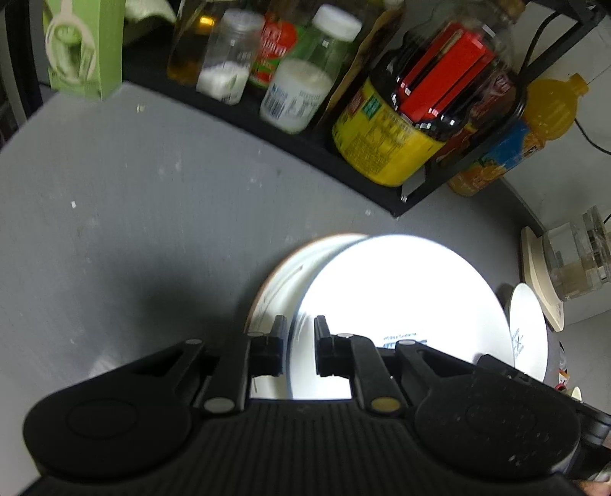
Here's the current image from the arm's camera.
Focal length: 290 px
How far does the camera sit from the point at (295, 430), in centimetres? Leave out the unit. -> 5.1
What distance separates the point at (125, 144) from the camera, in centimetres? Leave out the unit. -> 20.1
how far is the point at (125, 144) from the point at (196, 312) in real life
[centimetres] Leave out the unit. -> 16.0
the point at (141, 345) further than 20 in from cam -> No
